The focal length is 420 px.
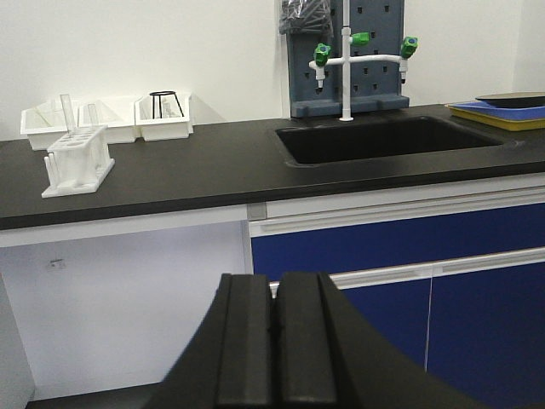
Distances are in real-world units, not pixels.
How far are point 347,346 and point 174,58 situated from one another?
1.457 m

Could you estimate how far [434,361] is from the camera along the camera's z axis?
3.324 ft

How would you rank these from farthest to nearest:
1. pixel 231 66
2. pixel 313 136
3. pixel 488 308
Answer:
pixel 231 66
pixel 313 136
pixel 488 308

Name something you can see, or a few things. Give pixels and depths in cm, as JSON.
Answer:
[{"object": "tube", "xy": [66, 111], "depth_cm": 91.9}, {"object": "rack", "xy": [77, 162], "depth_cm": 85.8}]

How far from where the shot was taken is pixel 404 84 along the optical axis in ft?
5.168

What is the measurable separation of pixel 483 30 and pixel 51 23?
1.476 meters

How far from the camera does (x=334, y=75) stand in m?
1.473

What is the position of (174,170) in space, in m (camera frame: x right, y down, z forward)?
(-0.220, -0.046, 0.958)

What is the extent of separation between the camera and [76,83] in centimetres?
140.1

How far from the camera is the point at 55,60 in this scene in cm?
137.0

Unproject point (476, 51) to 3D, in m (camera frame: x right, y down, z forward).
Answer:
(0.754, -0.516, 1.576)

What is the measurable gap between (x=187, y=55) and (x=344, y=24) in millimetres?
521

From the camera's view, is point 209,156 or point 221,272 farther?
point 221,272

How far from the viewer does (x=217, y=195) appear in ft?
2.606

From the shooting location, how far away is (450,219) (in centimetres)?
89.9

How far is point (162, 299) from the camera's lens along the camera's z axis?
1.275 meters

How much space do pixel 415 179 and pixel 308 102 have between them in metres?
0.708

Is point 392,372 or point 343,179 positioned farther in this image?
point 343,179
